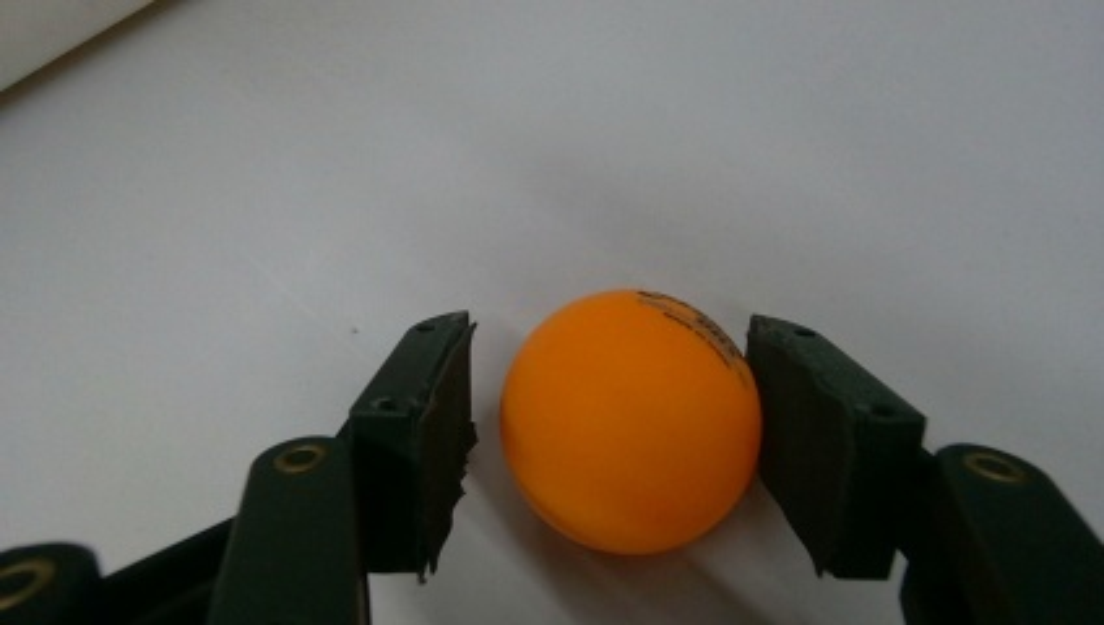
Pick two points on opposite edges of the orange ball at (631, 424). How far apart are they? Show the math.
True size ≈ 3.9 cm
Endpoints: (631, 290), (631, 553)
Size in pixels = 553 − 290 = 263 px
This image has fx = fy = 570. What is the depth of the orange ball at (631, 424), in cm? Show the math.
Distance = focal length × true size / size in pixels = 570 × 3.9 / 263 = 8.5 cm
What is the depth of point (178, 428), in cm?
11.6
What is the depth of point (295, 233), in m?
0.136
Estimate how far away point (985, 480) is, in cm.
6.0
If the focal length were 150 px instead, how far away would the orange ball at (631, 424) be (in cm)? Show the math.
Distance = focal length × true size / size in pixels = 150 × 3.9 / 263 = 2.2 cm
